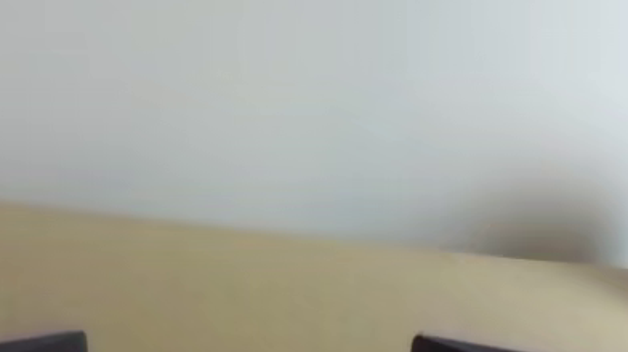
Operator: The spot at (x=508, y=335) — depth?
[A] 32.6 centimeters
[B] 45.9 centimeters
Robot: [B]
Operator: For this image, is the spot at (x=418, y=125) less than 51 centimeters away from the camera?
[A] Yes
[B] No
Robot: [B]
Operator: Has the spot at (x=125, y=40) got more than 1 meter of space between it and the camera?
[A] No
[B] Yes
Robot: [A]
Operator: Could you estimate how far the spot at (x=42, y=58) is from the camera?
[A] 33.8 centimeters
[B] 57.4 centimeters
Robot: [B]
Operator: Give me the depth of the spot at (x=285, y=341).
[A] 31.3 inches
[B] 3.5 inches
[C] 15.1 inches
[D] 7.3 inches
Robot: [C]
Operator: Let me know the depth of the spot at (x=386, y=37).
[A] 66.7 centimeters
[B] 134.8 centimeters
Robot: [A]
